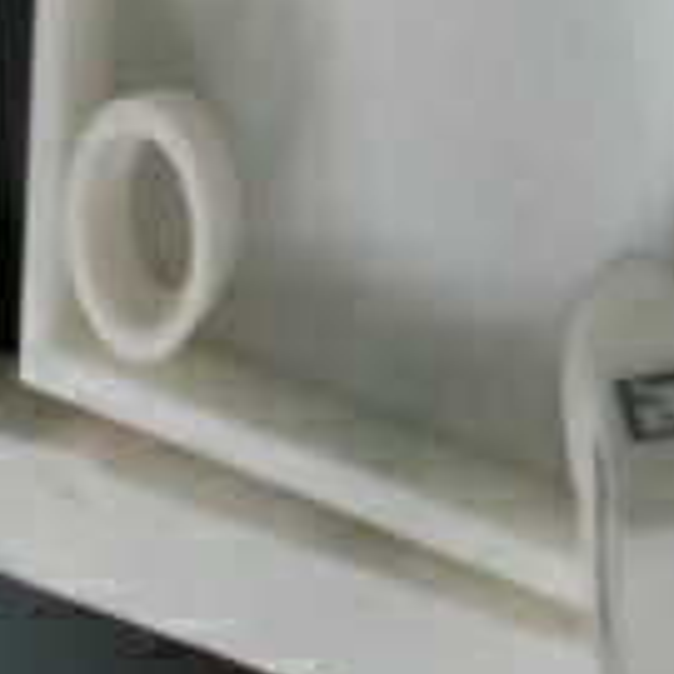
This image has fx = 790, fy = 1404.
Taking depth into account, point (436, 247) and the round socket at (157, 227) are 6.8 cm apart.
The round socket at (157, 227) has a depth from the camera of 19.6 cm.
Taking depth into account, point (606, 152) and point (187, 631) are 11.5 cm apart.
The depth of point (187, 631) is 18.4 cm.
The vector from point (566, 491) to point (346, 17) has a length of 8.2 cm.
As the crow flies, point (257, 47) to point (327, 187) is 2.4 cm.
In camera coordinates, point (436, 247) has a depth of 18.7 cm.
